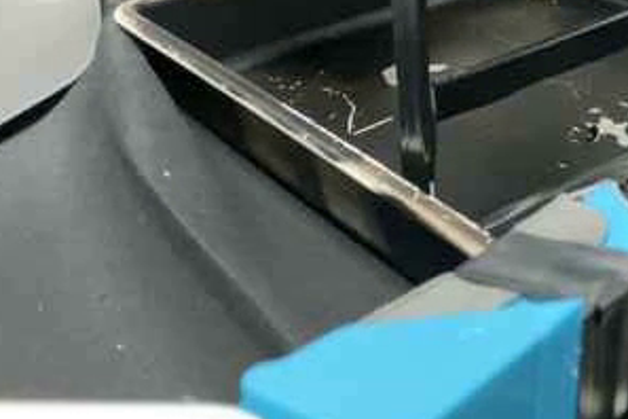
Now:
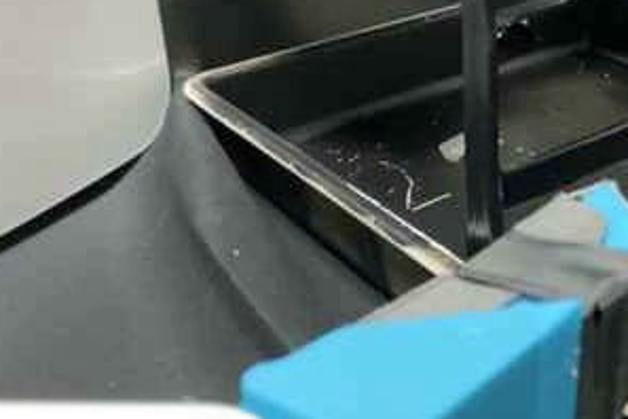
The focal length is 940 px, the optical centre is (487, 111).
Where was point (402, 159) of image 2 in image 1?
[345, 86]
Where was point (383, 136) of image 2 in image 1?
[327, 65]
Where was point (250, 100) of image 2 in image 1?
[185, 26]
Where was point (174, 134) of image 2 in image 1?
[105, 61]
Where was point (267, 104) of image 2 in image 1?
[205, 33]
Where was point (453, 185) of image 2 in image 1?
[391, 103]
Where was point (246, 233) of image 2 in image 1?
[179, 156]
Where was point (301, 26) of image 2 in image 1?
out of view
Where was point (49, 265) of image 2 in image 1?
out of view
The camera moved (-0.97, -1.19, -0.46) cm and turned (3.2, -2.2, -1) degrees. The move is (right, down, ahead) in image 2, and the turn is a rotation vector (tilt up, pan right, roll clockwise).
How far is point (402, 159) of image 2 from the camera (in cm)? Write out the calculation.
Match in image 1: (345, 86)
Lens distortion: small
With the camera's turn undone = (345, 86) rotated by (-3.2, 2.2, 1) degrees = (382, 136)
Shift in y = 136 − 159 = -23 px
Pixels from centre = 136 − 111 = 25 px
Depth = (focal length × move down − pixels from centre × move ahead) ÷ shift = (940 × (-1.19) − 25 × (-0.46)) ÷ (-23) = (-1118.6 − (-11.5)) ÷ (-23) = -1107.1 ÷ (-23) = 48.1 cm
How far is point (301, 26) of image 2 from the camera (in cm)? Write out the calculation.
Match in image 1: out of view, so can't triangulate
Estimated depth ≈ 68.7 cm
